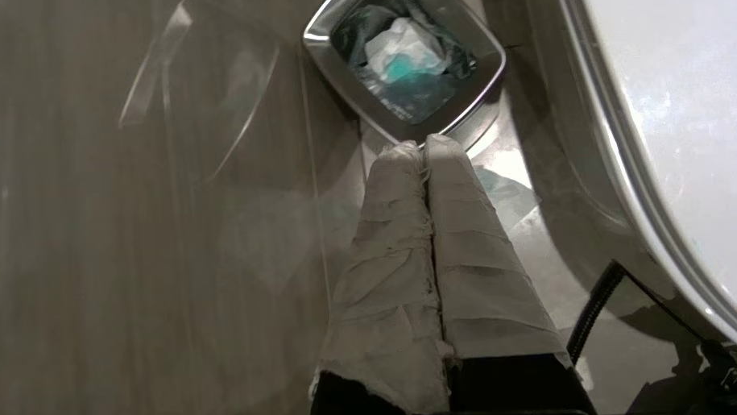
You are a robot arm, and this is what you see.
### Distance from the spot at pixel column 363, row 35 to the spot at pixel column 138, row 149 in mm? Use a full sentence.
From the spot at pixel column 138, row 149 to the spot at pixel column 363, row 35 it is 378 millimeters.

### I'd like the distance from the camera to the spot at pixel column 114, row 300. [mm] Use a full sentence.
Seen from the camera, the spot at pixel column 114, row 300 lies at a depth of 360 millimeters.

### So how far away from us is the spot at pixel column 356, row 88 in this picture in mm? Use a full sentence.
The spot at pixel column 356, row 88 has a depth from the camera of 606 millimeters.

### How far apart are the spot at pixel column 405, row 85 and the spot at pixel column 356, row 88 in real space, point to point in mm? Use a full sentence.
The spot at pixel column 356, row 88 lies at a distance from the spot at pixel column 405, row 85 of about 87 millimeters.

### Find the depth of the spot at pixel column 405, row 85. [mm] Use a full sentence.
From the viewpoint of this photo, the spot at pixel column 405, row 85 is 664 millimeters away.

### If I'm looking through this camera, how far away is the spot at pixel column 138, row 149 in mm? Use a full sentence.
The spot at pixel column 138, row 149 appears at a camera distance of 404 millimeters.

